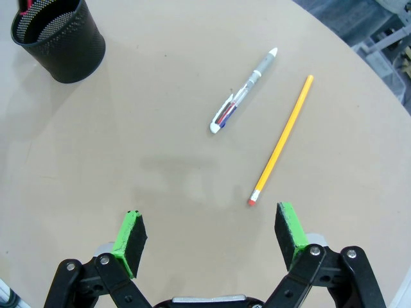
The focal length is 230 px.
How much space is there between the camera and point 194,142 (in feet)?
0.82

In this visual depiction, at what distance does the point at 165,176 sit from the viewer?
0.798 feet

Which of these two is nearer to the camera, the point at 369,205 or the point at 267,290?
the point at 267,290

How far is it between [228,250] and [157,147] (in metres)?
0.14

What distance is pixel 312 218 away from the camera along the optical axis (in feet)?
0.87

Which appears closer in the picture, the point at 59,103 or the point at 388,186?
the point at 59,103

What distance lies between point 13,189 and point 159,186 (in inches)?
7.41

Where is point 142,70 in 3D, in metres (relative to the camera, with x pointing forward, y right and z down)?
(0.249, -0.073, -0.103)

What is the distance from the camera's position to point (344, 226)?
0.889 feet

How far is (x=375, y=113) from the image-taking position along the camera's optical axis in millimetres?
295

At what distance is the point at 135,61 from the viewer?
0.25m

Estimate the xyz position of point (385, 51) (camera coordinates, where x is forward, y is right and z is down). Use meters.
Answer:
(1.240, 1.354, -0.823)

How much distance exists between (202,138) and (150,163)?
62 mm

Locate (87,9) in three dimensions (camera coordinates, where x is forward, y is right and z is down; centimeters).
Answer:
(16.9, -11.3, -14.3)

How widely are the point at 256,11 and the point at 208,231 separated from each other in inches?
11.72

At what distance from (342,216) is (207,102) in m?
0.23

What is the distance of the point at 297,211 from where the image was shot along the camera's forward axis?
0.859 feet

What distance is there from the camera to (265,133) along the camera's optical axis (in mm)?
264

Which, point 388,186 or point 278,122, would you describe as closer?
point 278,122

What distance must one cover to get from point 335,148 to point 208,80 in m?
0.19

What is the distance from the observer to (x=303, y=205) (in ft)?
0.87
